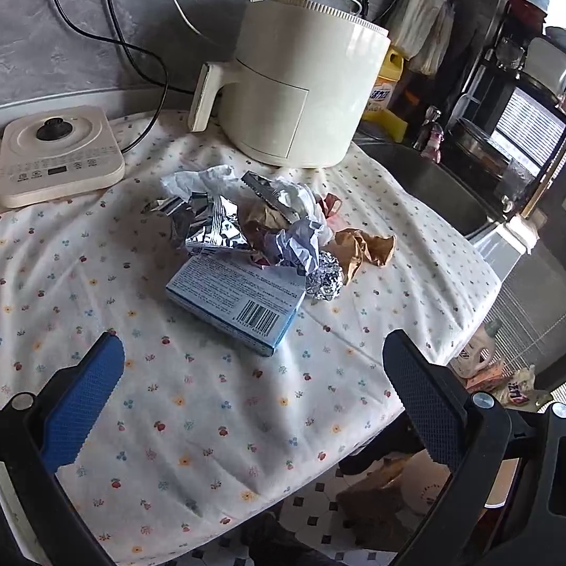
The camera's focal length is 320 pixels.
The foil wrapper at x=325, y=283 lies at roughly 29 cm from the camera.
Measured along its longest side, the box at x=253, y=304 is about 10 cm.
